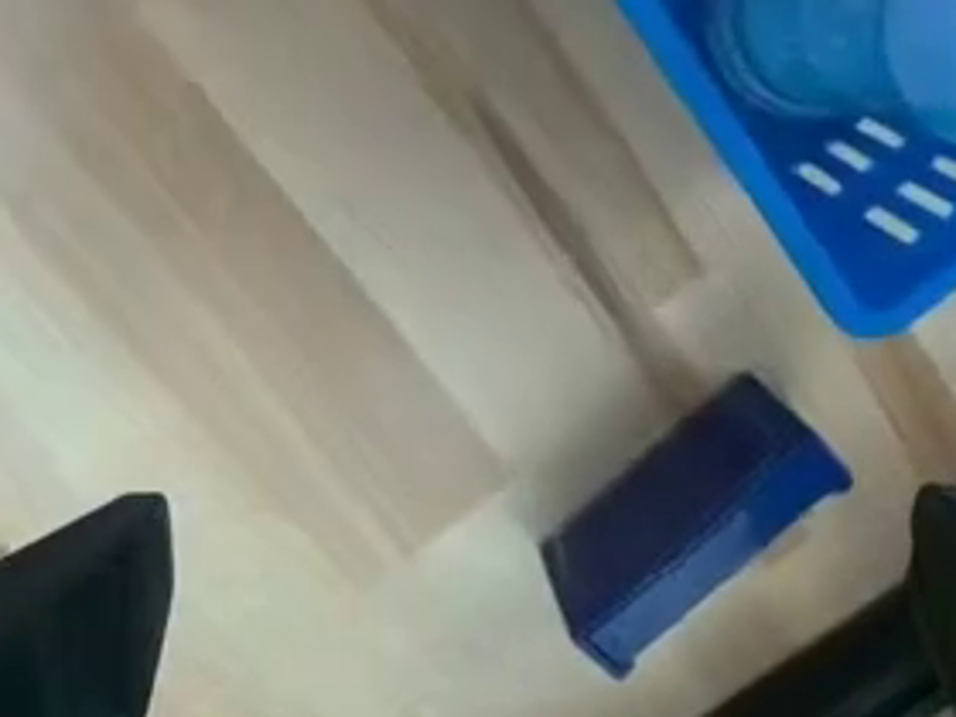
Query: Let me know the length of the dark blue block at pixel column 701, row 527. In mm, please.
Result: Around 63 mm long.
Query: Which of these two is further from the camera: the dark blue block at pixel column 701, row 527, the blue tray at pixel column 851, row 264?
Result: The dark blue block is the farther one.
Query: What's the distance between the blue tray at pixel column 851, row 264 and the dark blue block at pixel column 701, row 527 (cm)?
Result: It comes to 6.2 cm.
